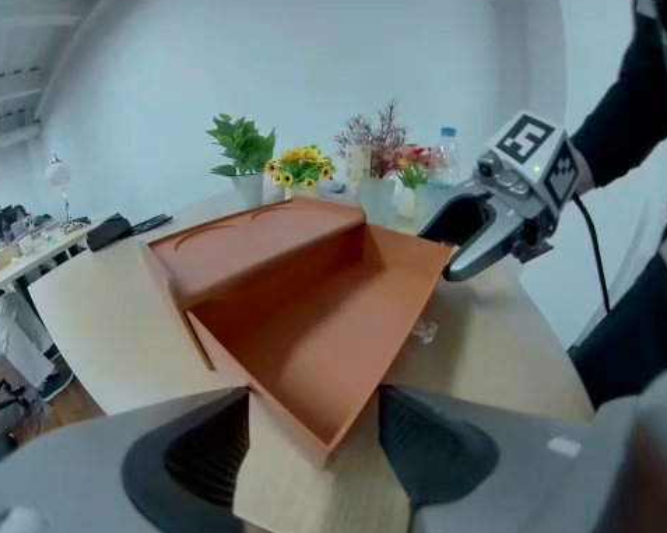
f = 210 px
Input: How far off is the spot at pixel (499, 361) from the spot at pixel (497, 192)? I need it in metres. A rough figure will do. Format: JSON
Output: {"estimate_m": 0.18}
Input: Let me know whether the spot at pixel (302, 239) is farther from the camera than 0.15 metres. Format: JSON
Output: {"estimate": true}
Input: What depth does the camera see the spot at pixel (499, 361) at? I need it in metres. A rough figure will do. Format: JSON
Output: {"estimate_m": 0.18}
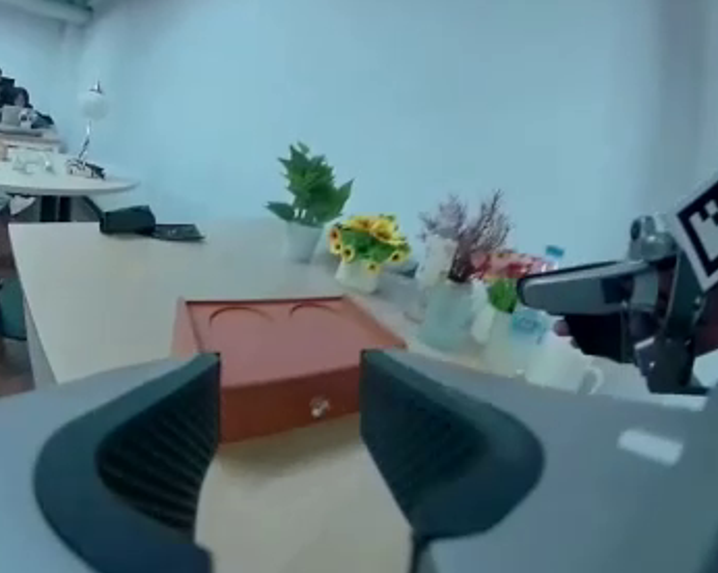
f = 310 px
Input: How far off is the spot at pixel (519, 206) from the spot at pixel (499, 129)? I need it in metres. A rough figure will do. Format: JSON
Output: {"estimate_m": 0.27}
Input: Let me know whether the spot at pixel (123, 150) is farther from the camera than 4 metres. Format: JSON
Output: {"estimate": false}
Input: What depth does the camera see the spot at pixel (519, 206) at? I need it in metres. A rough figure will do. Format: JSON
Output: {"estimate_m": 1.01}
